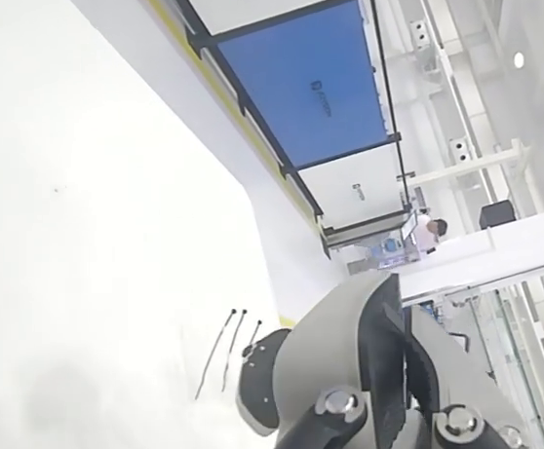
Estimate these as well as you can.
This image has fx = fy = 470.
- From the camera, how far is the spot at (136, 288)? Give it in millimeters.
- Approximately 447 millimeters.
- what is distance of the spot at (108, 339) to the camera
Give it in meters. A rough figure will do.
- Around 0.39 meters.
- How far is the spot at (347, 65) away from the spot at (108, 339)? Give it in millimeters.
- Best guess: 2853 millimeters.
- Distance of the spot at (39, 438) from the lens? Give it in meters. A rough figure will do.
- Depth: 0.29 meters.
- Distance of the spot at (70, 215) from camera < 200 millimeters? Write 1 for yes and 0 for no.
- 0
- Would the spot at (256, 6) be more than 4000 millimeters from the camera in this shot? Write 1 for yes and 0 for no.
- 0
